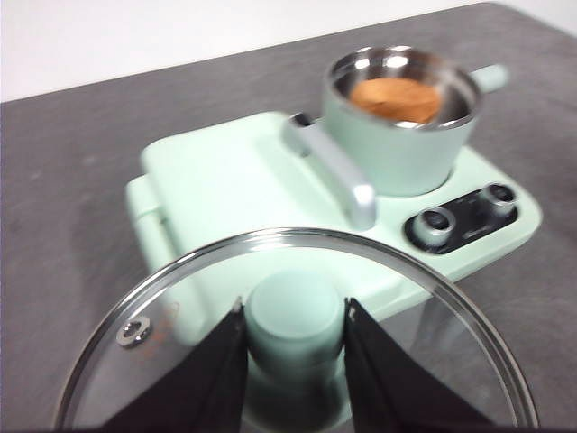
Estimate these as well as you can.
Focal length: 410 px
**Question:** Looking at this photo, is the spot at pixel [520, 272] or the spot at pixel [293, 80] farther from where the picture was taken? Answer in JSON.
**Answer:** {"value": "spot at pixel [293, 80]"}

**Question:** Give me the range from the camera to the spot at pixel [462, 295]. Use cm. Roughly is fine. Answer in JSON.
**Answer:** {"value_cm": 17}

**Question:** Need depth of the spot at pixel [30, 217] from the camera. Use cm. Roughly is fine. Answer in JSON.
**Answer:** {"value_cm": 46}

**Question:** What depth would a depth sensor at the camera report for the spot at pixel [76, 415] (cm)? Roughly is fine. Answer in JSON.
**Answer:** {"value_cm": 14}

